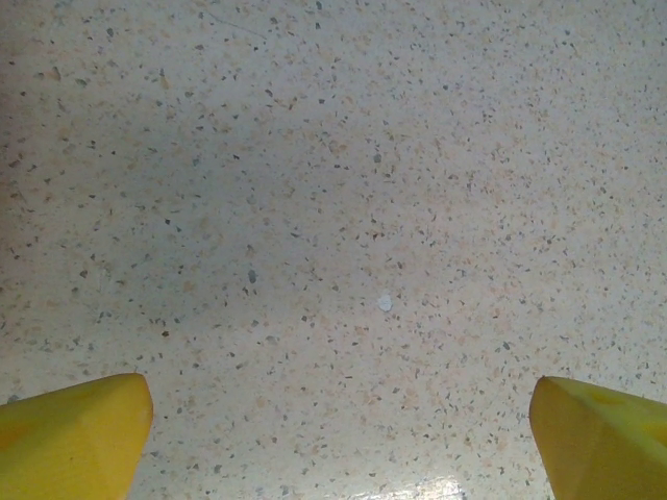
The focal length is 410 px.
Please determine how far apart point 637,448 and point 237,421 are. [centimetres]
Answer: 14.0 cm
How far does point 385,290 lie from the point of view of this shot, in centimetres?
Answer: 19.4 cm
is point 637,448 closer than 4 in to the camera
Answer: yes
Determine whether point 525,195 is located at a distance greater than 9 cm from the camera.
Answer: yes
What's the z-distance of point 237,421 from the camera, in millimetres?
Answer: 165 mm
